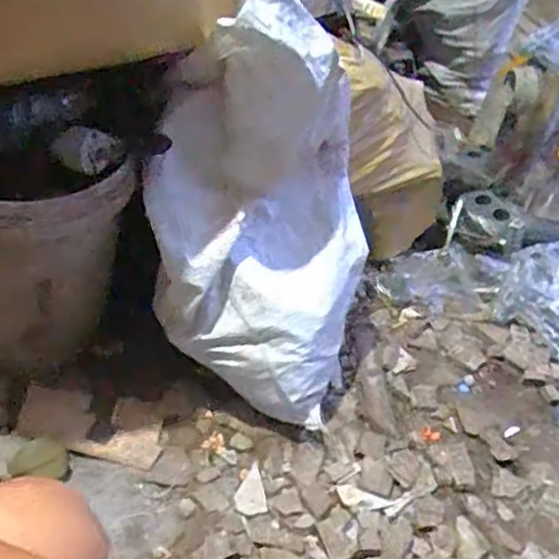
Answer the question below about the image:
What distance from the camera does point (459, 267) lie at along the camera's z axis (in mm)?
1278

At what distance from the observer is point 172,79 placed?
0.81m

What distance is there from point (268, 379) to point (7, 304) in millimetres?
385

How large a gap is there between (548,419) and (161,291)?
2.227ft

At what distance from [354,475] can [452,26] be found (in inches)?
53.31

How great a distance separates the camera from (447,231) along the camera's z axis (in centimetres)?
136.5

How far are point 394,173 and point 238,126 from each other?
0.39 metres

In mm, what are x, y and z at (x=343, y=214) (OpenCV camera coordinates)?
(98, -100, 972)

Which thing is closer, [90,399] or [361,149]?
[90,399]

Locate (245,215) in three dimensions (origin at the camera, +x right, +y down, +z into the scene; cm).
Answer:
(-4.9, -9.2, 90.6)

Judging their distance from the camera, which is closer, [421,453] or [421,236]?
[421,453]

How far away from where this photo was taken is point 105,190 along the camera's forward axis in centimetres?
78.7

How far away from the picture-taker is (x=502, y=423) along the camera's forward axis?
3.422ft

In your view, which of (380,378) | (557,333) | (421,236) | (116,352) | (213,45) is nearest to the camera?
(213,45)

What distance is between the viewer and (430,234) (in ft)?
4.50

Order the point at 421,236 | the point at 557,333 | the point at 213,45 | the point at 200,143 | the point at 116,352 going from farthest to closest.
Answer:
the point at 421,236, the point at 557,333, the point at 116,352, the point at 200,143, the point at 213,45

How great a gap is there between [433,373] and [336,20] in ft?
2.24

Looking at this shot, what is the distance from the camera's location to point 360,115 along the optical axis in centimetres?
106.5

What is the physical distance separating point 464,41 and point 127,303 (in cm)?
136.1

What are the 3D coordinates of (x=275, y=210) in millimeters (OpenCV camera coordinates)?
(-5, -103, 936)

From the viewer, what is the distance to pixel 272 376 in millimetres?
910

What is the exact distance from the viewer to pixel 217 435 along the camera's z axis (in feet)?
3.13

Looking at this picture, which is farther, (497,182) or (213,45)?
(497,182)
